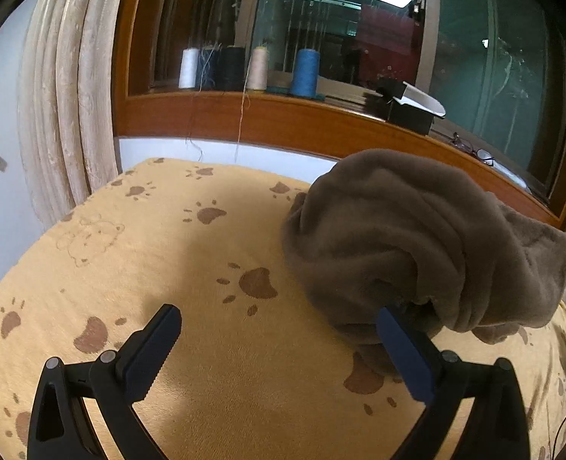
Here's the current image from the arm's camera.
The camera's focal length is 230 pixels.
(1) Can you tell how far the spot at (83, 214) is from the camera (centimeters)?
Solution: 27.7 centimeters
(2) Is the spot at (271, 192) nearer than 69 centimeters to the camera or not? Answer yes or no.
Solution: Yes
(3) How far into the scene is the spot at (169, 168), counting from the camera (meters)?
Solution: 0.450 meters
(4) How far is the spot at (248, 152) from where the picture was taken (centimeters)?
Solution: 48.9 centimeters
